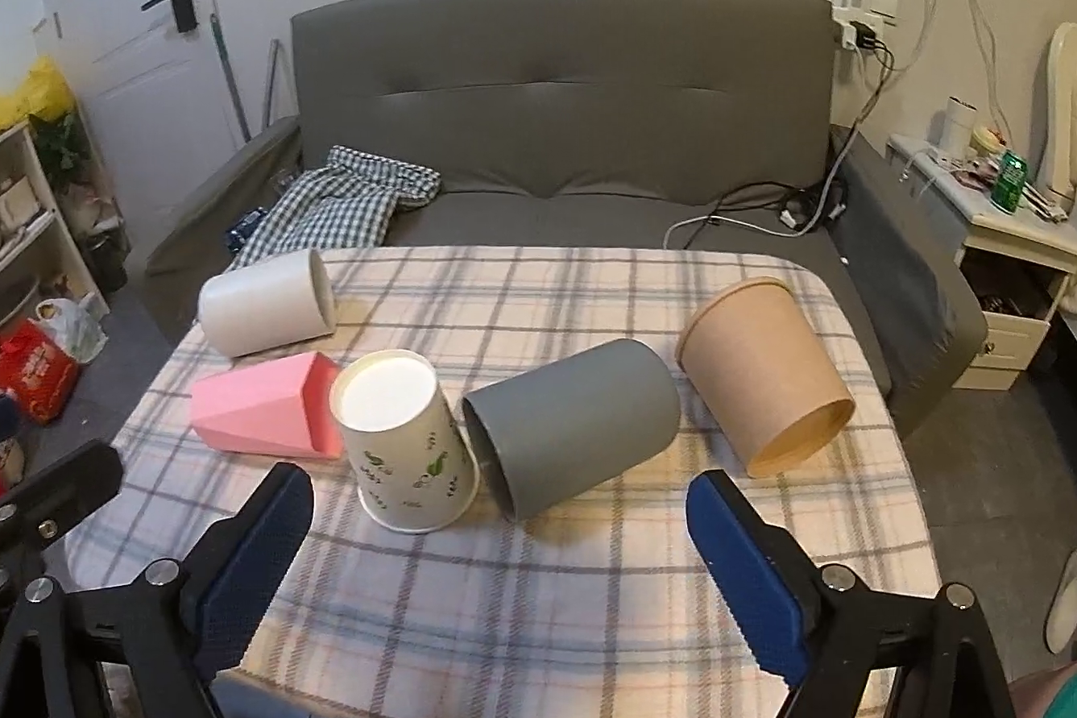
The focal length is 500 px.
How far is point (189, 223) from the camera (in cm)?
80.0
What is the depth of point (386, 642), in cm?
20.6
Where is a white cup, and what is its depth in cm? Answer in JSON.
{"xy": [410, 458], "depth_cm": 22.2}
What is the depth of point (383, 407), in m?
0.220
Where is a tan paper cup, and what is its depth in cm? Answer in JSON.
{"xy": [750, 352], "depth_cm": 23.9}
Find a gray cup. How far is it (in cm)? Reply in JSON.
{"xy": [557, 429], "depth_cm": 22.5}
